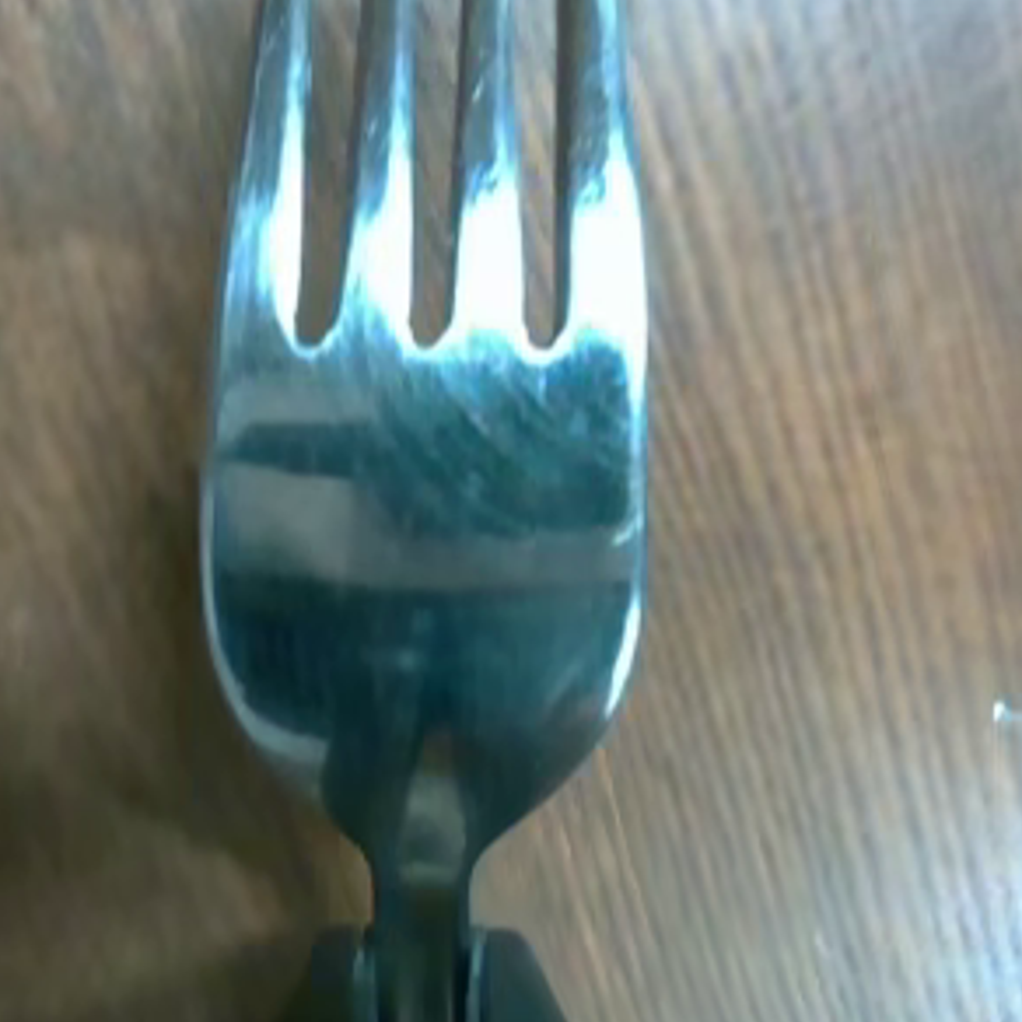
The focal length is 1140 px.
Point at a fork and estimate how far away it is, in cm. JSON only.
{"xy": [428, 467], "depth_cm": 8.0}
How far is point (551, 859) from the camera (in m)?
0.10
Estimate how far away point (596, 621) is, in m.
0.08
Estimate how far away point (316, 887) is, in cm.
10.0
